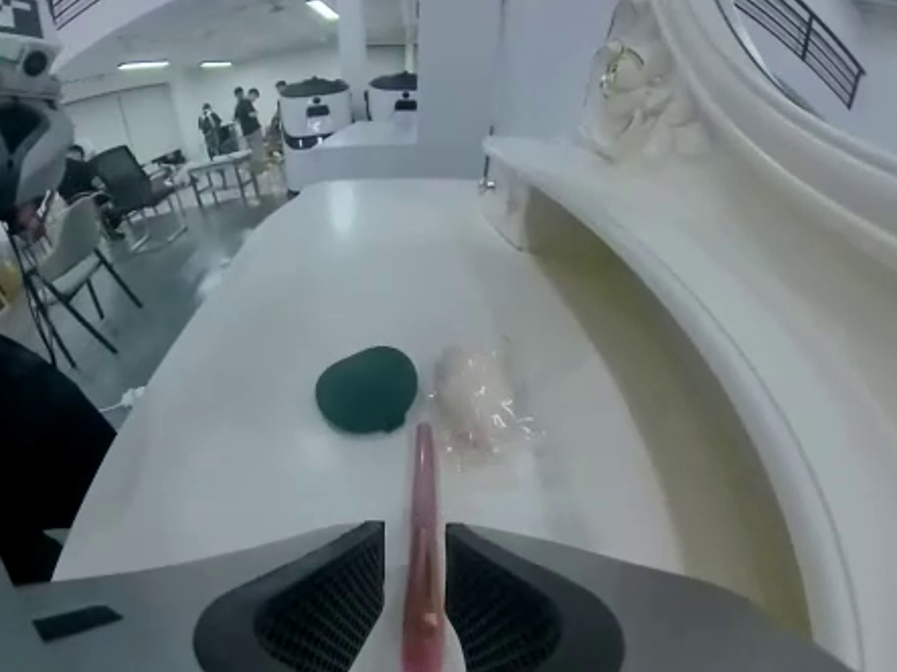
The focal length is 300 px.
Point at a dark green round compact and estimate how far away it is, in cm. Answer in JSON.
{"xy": [369, 389], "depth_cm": 16.8}
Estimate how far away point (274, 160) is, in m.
3.184
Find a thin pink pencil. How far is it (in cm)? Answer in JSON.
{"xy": [422, 614], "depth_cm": 10.1}
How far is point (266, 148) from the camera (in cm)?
308.0
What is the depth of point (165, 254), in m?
2.086
